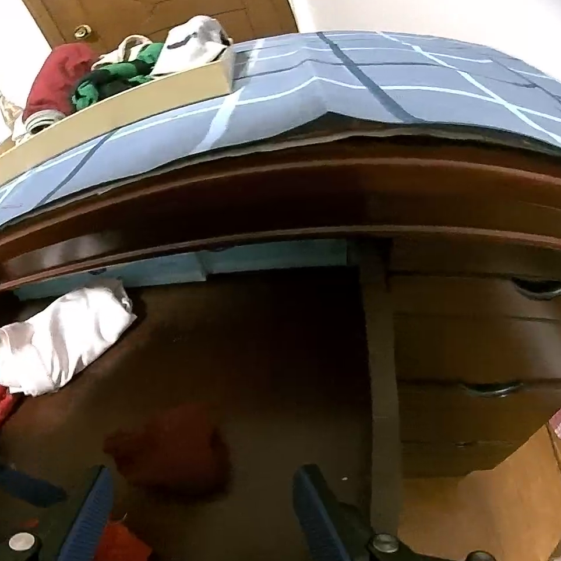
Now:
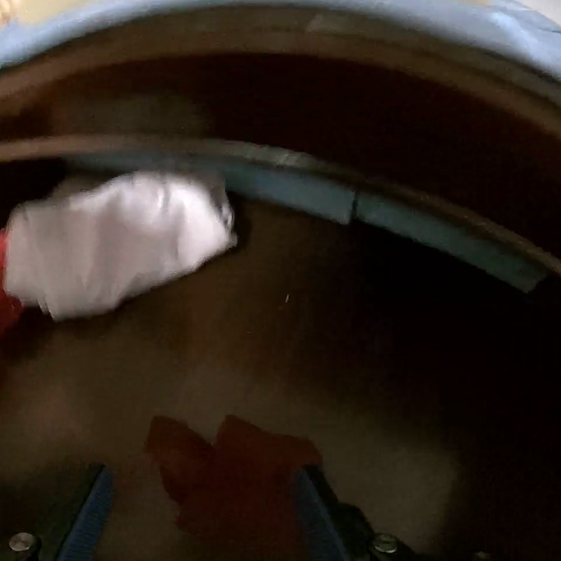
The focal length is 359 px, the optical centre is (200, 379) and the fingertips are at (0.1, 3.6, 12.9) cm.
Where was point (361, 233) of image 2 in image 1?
[216, 281]
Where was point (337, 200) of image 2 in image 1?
[193, 265]
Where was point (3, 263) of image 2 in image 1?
out of view
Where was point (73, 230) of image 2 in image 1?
[35, 336]
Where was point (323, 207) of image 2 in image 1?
[185, 274]
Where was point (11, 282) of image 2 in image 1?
[2, 376]
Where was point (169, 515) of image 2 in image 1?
[124, 484]
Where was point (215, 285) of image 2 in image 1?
[131, 346]
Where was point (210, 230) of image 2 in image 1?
[119, 314]
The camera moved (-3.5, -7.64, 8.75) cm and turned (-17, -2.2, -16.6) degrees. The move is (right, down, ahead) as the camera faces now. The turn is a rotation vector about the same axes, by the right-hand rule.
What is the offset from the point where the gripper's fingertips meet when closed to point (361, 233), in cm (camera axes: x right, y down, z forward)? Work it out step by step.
In image 1: (216, 281)
Lens distortion: too large to triangulate
Estimated depth ~ 18.9 cm
Right of the camera ~ 9.7 cm
Down from the camera ~ -8.8 cm
Offset = (right, down, depth) - fingertips = (9.7, -8.8, 18.9) - (0.1, 3.6, 12.9) = (9.6, -12.4, 6.0) cm
Is that point where the fingertips would close? no
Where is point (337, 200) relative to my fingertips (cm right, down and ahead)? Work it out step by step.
In image 1: (193, 265)
Lens distortion: too large to triangulate
Estimated depth ~ 17.7 cm
Right of the camera ~ 7.9 cm
Down from the camera ~ -10.3 cm
Offset = (right, down, depth) - fingertips = (7.9, -10.3, 17.7) - (0.1, 3.6, 12.9) = (7.8, -13.9, 4.8) cm
Is that point where the fingertips would close? no
